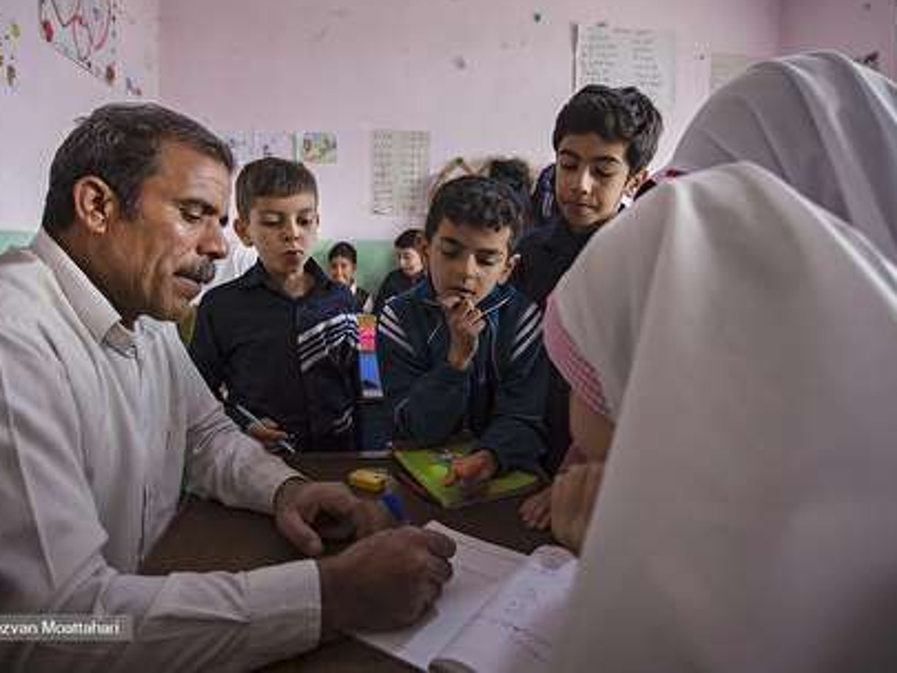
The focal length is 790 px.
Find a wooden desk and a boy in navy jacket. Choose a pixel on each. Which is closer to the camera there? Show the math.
Wooden desk: pixel (266, 545), depth ≈ 91.5 cm
Boy in navy jacket: pixel (468, 337), depth ≈ 117.9 cm
Depths: 91.5 < 117.9
Closer: wooden desk
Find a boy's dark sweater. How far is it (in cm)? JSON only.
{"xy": [284, 355], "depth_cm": 158.1}
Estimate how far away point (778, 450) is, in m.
0.551
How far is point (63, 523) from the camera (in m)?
0.734
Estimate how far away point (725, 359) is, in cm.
56.0
